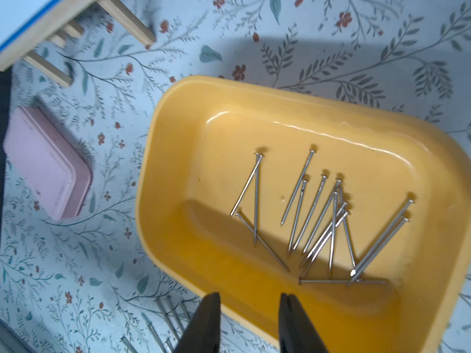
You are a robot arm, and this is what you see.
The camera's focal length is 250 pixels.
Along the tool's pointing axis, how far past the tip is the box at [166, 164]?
16.1cm
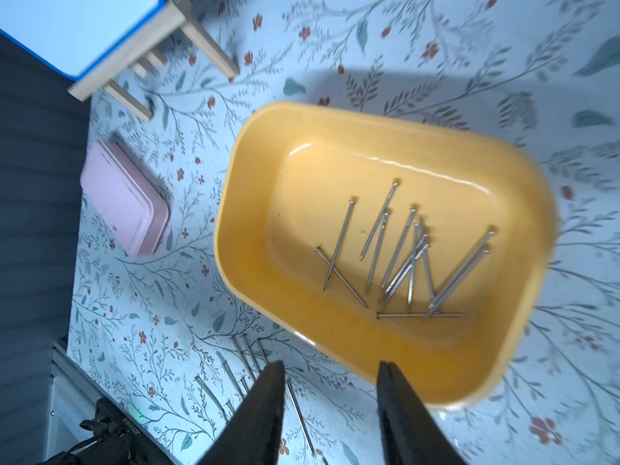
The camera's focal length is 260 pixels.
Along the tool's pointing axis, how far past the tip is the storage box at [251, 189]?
18.1cm
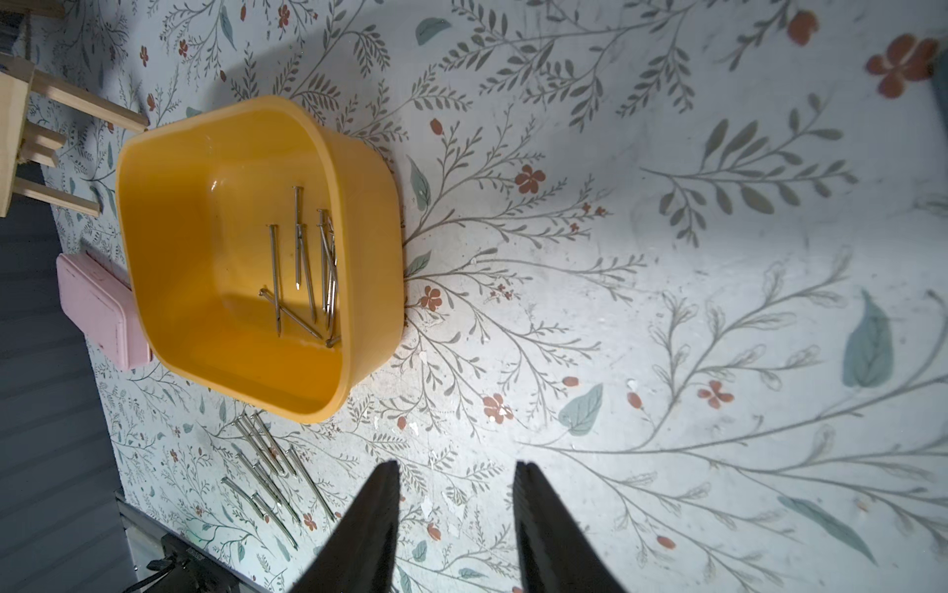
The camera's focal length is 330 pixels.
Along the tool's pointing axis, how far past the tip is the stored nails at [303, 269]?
18.5cm
